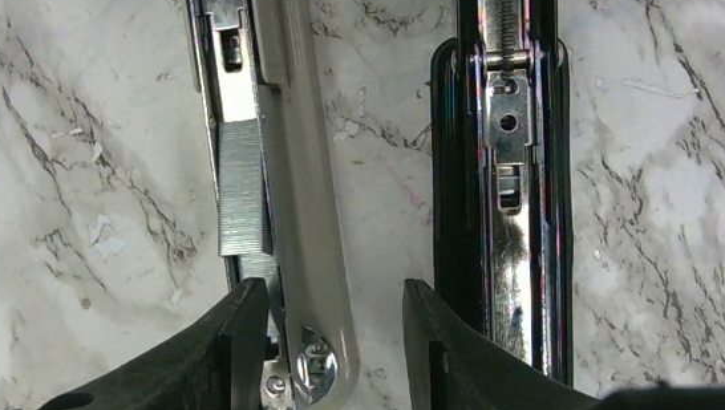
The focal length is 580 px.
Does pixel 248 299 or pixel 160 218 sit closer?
pixel 248 299

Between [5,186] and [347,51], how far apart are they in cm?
12.9

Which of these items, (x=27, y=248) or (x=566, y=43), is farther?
(x=27, y=248)

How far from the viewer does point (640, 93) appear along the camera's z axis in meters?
0.16

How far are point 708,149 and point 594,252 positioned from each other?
0.04 meters

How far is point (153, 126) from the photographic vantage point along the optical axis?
186mm

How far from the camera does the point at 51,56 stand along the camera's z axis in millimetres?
189

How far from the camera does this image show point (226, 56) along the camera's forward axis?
0.15 meters

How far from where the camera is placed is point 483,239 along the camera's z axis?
0.480 ft

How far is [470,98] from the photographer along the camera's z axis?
0.14 meters

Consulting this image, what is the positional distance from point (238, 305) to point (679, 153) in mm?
127

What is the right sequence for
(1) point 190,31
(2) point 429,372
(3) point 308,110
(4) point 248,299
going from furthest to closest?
(3) point 308,110 → (1) point 190,31 → (4) point 248,299 → (2) point 429,372

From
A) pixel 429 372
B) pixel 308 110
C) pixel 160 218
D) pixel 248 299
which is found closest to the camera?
pixel 429 372

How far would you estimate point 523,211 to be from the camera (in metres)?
0.14

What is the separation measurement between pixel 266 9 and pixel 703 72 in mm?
119

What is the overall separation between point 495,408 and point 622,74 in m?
0.12

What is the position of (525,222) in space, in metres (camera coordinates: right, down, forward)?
(0.041, 0.004, 0.145)

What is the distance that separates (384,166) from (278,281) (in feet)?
0.16

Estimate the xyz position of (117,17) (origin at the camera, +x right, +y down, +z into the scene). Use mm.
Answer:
(-78, -60, 183)

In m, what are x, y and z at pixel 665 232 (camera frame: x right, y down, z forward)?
(0.087, 0.008, 0.165)

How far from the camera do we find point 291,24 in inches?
6.42

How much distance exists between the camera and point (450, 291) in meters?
0.16

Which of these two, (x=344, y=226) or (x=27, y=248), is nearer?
(x=344, y=226)
